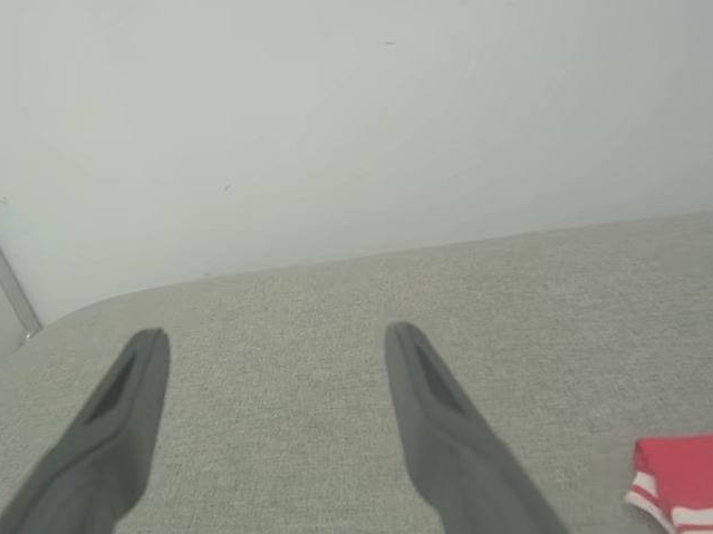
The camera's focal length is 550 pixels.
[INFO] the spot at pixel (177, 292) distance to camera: 50.7 cm
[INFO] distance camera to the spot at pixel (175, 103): 62.3 cm
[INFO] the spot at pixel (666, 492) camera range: 21.8 cm
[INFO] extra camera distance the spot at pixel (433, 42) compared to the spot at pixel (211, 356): 20.5 cm
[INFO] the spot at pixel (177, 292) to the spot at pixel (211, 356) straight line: 15.0 cm
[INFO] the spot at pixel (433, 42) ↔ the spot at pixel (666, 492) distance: 48.5 cm
